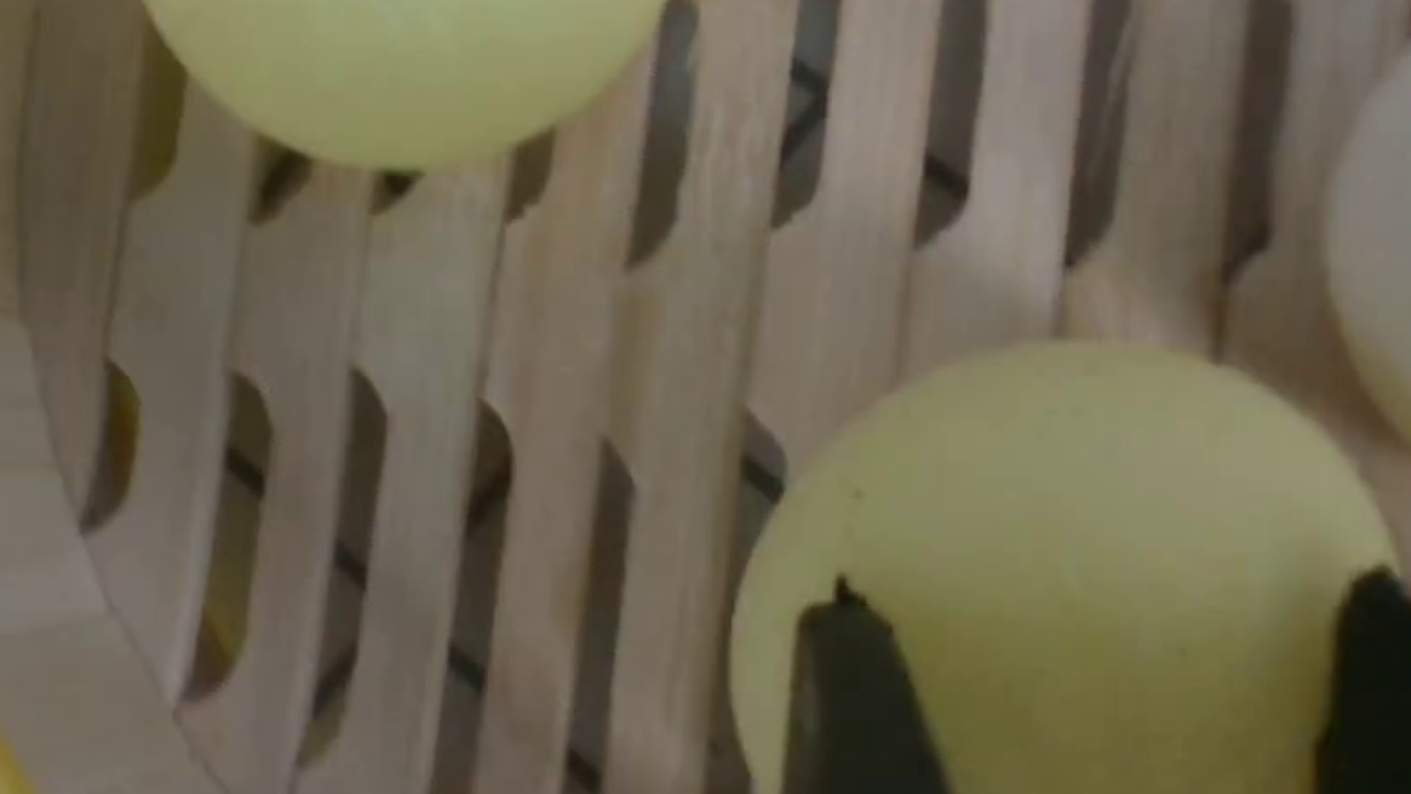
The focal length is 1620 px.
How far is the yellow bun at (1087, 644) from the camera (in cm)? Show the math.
True size ~ 4.2 cm
Endpoints: (751, 561), (1326, 704)
Size in the image = sqrt((1326 - 751)**2 + (704 - 561)**2) = 593 px
Distance = focal length * true size / size in the image = 1620 * 4.2 / 593 = 11.5 cm
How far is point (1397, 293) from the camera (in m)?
0.130
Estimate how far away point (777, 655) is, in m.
0.127
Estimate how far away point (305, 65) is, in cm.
14.8
